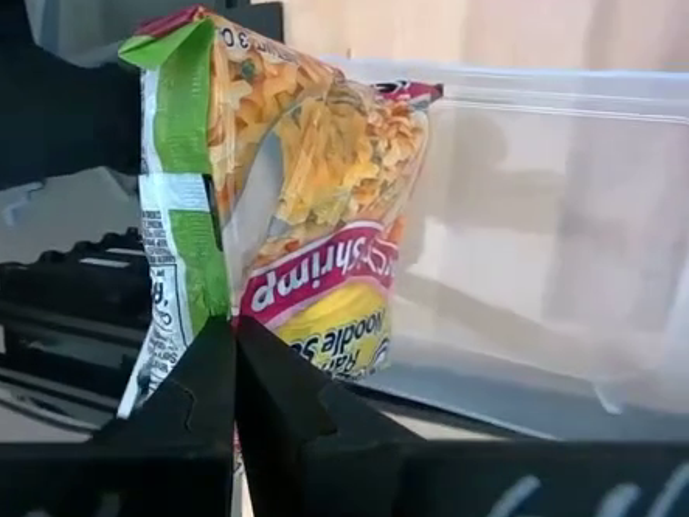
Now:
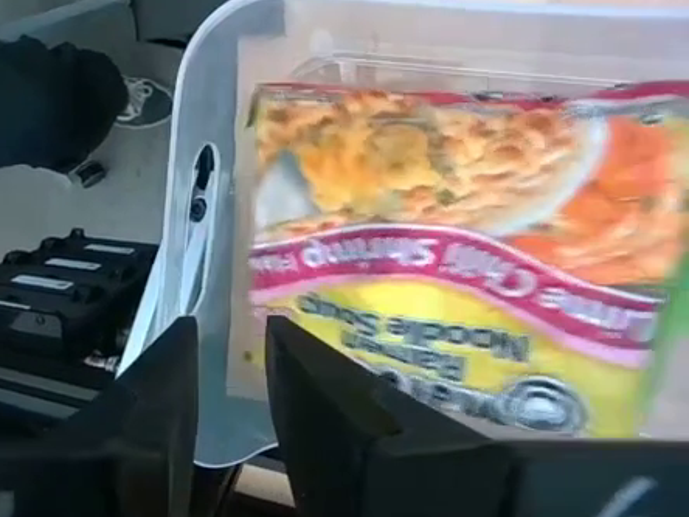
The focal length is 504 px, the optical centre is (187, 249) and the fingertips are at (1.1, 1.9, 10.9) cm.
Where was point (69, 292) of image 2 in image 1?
[126, 269]
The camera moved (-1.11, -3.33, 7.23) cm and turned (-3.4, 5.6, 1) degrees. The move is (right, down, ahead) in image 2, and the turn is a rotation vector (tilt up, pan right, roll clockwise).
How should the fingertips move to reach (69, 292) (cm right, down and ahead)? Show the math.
Same point in image 1: (126, 269)
Lens distortion: small
With the camera's turn undone = (126, 269) rotated by (3.4, -5.6, -1) degrees = (75, 241)
Disparity in y = 241 - 292 = -51 px
Pixels from centre = 241 - 249 = -8 px
Depth = (focal length × move down - pixels from centre × move ahead) / disparity = (504 × (-3.33) - (-8) × 7.23) / (-51) = (-1678.32 - (-57.84)) / (-51) = -1620.48 / (-51) = 31.8 cm
Right of the camera = (x - centre x) × depth / focal length = (69 - 187) × 31.8 / 504 = -7.4 cm
Down from the camera = (y - centre y) × depth / focal length = (292 - 249) × 31.8 / 504 = 2.7 cm
From the fingertips = (right, down, depth) - fingertips = (-7.4, 2.7, 31.8) - (1.1, 1.9, 10.9) = (-8.5, 0.8, 20.9) cm
Between the fingers? no
